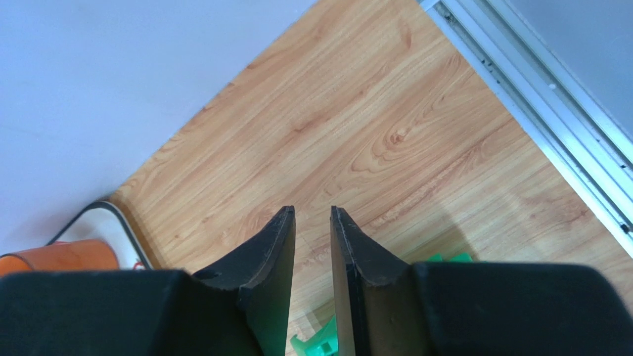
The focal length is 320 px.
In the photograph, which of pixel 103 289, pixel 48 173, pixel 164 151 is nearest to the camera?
pixel 103 289

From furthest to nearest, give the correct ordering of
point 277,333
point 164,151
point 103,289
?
1. point 164,151
2. point 277,333
3. point 103,289

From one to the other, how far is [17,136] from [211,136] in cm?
15.6

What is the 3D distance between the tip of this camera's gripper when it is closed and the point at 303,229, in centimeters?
16.7

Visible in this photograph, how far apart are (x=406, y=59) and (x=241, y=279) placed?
0.869 feet

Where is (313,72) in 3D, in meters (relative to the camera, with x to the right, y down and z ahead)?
(0.001, -0.100, 0.306)

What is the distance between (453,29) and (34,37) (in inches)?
12.23

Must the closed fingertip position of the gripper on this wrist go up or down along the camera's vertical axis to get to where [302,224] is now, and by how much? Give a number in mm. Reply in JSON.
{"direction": "down", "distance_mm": 29}

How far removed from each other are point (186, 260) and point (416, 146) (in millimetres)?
273

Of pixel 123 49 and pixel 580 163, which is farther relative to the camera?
pixel 580 163

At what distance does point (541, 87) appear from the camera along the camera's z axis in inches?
10.87

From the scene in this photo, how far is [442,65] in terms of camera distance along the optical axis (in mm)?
270

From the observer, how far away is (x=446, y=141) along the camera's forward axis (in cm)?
27.1

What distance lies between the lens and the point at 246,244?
9.9 cm

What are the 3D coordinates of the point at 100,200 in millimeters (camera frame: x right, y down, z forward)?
(-253, 29, 377)

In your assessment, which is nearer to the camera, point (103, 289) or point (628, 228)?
point (103, 289)

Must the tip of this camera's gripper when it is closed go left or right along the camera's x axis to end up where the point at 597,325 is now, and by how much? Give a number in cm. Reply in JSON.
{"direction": "right", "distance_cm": 2.8}

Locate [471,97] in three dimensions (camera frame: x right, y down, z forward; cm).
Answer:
(13.2, -6.6, 26.4)

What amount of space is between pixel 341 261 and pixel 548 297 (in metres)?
0.057

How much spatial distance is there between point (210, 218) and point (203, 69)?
0.154m

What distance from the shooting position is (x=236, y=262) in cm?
8.2

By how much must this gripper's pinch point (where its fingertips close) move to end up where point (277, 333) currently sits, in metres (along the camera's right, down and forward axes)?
(-0.009, 0.025, -0.065)

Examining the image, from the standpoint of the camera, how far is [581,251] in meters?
0.242

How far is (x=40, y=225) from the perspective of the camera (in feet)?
1.183

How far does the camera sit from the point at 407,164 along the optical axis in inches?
11.06

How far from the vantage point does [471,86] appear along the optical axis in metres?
0.264
